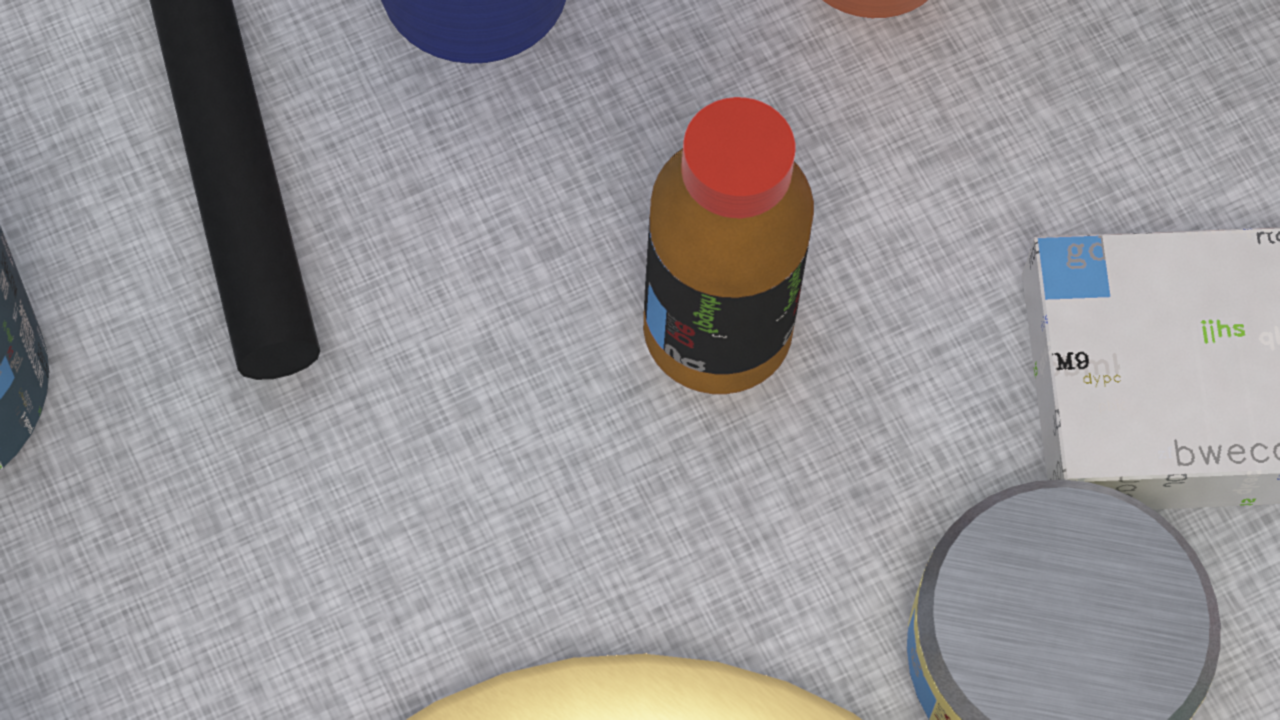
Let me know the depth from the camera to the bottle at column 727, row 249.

79.2 cm.

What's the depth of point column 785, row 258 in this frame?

80.1 cm.

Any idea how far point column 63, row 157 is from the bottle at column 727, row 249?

23.1 cm.

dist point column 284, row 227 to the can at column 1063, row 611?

25.6 cm.

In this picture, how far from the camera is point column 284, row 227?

86.9 cm.

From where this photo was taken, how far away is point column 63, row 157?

89.9 cm.

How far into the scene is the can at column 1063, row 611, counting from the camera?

80.9 cm.

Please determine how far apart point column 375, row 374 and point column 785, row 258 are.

14.2 cm.

